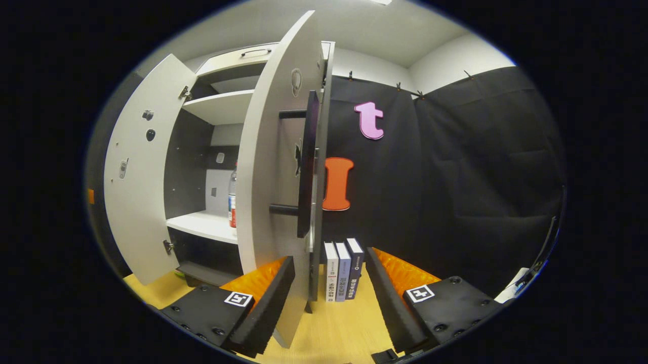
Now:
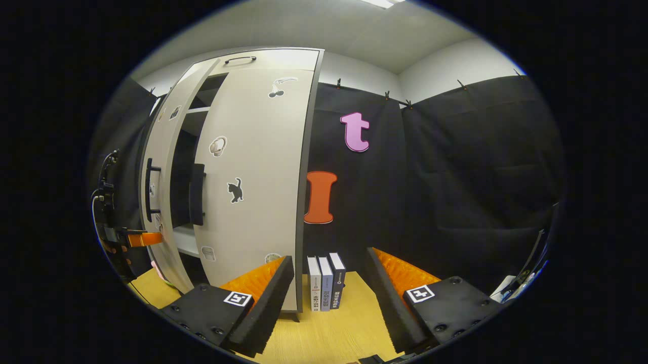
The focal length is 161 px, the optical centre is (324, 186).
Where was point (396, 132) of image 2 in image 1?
[409, 121]
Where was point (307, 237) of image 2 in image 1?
[323, 224]
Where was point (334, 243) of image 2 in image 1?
[351, 229]
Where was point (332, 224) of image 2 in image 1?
[349, 211]
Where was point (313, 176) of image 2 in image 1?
[330, 163]
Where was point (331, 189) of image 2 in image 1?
[348, 176]
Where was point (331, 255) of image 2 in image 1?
[348, 240]
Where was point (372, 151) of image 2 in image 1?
[387, 139]
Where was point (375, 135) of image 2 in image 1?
[389, 123]
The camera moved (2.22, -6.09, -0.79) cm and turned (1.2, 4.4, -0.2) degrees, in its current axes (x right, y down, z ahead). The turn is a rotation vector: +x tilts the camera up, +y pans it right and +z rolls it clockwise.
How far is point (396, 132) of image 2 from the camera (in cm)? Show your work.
In image 1: (409, 121)
Lens distortion: too large to triangulate
Depth ≈ 92.9 cm
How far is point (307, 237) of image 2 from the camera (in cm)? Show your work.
In image 1: (323, 224)
Lens distortion: too large to triangulate
Depth ≈ 77.6 cm
